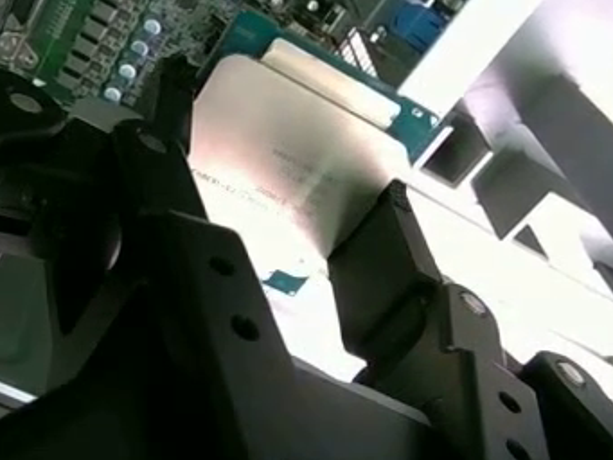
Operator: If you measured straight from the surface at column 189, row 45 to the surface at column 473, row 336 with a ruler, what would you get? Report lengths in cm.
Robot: 25.9 cm.
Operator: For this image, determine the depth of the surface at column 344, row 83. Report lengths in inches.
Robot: 6.2 in.
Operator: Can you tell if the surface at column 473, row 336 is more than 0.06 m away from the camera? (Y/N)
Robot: Y.
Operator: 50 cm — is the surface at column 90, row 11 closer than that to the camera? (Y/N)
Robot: Y.
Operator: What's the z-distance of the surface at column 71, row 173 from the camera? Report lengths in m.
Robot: 0.106 m.
